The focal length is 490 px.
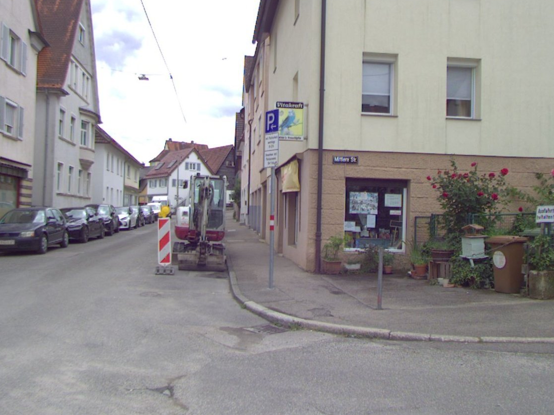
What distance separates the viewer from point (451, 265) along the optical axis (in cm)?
963

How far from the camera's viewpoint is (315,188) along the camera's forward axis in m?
11.7

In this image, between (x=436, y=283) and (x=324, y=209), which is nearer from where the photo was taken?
(x=436, y=283)

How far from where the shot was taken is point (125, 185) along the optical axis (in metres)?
48.6

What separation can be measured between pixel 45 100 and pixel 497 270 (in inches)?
1010

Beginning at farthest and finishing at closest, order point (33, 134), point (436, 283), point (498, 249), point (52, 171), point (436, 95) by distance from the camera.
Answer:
point (52, 171), point (33, 134), point (436, 95), point (436, 283), point (498, 249)

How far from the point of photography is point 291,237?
14.7 metres

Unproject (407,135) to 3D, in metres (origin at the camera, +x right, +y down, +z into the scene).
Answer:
(3.13, -1.67, 12.02)

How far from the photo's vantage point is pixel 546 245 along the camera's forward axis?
25.2ft

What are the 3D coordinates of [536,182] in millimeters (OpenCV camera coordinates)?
(6386, -584, 12467)

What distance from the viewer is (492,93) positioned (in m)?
12.7

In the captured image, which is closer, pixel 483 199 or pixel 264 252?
pixel 483 199

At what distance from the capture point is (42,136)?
1061 inches

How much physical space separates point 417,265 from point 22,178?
1940 centimetres

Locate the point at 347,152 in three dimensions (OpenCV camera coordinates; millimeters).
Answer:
(1685, -1262, 11839)

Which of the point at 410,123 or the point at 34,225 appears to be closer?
the point at 410,123

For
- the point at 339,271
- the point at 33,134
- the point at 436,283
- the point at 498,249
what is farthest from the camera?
the point at 33,134

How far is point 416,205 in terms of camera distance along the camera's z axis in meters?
12.1

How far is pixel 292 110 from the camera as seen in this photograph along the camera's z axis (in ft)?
38.9

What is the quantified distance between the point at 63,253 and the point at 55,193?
553 inches

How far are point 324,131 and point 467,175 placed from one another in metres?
3.37

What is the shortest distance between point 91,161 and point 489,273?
35558 millimetres

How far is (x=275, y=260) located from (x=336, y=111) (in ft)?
14.0
